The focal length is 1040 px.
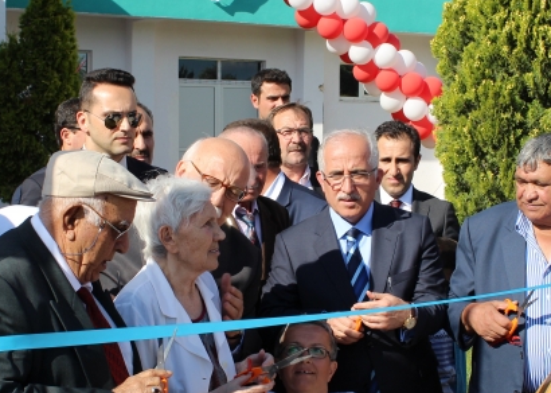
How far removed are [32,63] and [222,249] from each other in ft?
34.4

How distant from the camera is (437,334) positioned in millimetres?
5099

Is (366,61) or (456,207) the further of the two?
(366,61)

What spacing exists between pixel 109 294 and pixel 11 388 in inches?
35.3

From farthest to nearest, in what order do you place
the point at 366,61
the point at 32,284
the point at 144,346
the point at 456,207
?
1. the point at 366,61
2. the point at 456,207
3. the point at 144,346
4. the point at 32,284

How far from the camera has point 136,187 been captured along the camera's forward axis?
10.2ft

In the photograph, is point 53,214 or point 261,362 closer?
point 53,214

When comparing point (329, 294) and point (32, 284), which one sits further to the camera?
point (329, 294)

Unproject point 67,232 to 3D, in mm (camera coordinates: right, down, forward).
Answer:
(-620, 106, 3092)

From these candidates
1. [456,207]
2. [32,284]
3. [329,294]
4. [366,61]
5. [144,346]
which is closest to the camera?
[32,284]

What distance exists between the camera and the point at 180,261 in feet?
12.3

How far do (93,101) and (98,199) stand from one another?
7.14ft

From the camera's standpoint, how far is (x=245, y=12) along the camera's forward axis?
18.8 meters

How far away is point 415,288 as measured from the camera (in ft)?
15.5

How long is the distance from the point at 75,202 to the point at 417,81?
13.4 m

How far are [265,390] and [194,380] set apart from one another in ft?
1.07

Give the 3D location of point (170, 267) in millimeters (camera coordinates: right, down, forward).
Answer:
(-382, 256, 3756)

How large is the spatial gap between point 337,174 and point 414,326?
774 millimetres

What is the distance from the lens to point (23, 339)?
9.38 feet

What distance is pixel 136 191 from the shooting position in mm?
3092

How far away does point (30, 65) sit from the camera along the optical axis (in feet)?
47.0

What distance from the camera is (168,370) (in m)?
3.39

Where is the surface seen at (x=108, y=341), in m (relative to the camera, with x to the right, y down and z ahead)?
(-0.49, 0.43, 3.04)
